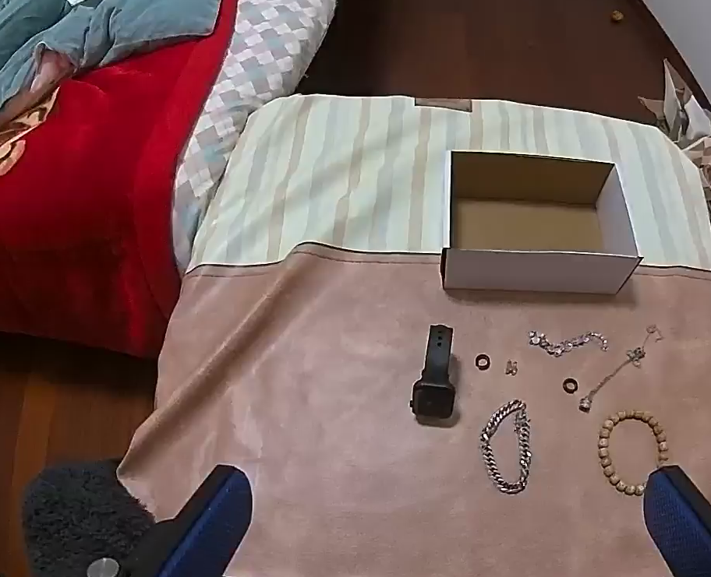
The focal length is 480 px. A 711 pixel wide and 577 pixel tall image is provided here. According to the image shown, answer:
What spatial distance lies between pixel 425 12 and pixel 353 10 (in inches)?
10.52

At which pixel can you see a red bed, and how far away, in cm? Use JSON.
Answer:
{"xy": [44, 205], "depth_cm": 54.7}

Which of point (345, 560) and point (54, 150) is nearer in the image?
point (345, 560)

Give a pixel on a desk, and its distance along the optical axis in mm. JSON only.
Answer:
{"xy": [317, 440], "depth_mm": 400}

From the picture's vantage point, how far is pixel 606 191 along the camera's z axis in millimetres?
446

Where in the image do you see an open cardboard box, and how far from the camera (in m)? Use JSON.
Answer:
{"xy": [539, 222], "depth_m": 0.479}

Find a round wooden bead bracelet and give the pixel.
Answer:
(633, 452)

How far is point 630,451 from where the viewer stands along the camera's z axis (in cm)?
35.2

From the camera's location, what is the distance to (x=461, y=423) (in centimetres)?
39.0

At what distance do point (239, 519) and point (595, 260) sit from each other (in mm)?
376

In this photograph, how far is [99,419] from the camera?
89.6 centimetres

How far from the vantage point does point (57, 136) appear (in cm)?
59.9

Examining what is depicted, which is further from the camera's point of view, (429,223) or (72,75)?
(72,75)

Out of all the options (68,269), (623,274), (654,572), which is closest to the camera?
(654,572)

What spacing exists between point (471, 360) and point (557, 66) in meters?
1.298

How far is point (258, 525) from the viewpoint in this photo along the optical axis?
1.215 feet

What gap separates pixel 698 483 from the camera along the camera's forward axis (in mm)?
321

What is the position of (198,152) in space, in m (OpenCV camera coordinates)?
(-0.199, -0.169, 0.557)

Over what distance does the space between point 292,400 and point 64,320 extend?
0.518 metres

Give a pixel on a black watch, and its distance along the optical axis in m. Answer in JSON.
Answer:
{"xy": [434, 388], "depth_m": 0.362}

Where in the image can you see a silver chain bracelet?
[506, 446]

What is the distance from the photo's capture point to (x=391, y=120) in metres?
0.577

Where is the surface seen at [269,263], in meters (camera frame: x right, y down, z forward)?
(-0.090, -0.026, 0.493)
